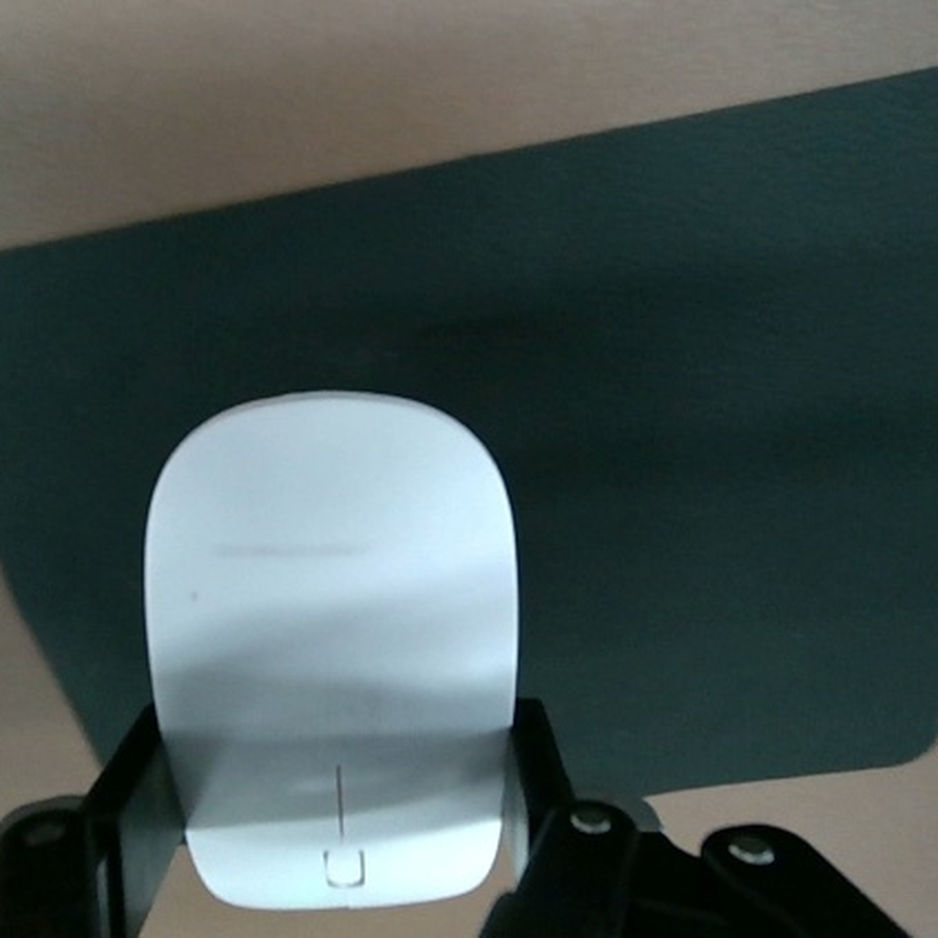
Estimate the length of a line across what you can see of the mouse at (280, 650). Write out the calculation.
Physical size ≈ 5.8 cm
Edge pixels: (149, 650), (516, 650)
Apparent size = 516 − 149 = 367 px
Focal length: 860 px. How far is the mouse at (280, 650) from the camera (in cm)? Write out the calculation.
Distance = focal length × physical size ÷ apparent size = 860 × 5.8 ÷ 367 = 13.6 cm
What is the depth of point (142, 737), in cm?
14.3
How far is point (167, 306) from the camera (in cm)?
16.3
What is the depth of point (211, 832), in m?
0.148
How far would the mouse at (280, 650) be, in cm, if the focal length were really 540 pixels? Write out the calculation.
Distance = focal length × physical size ÷ apparent size = 540 × 5.8 ÷ 367 = 8.5 cm
